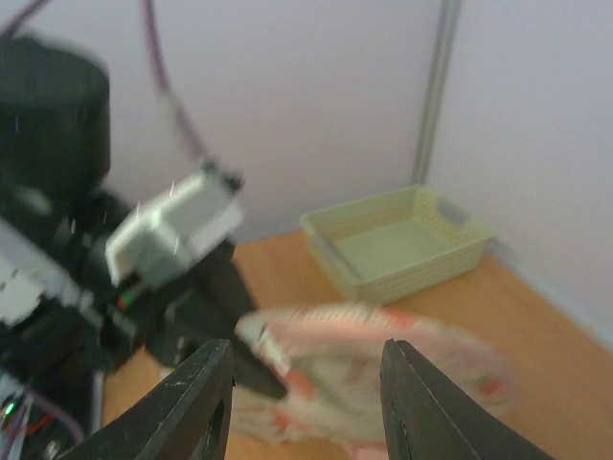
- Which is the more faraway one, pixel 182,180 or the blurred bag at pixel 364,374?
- pixel 182,180
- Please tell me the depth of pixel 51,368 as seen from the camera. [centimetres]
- about 44.3 centimetres
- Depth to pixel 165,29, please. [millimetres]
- about 572 millimetres
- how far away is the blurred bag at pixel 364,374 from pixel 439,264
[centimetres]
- about 46.2 centimetres
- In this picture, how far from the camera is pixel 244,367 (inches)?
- about 7.9 inches
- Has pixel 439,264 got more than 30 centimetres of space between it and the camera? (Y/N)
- Y
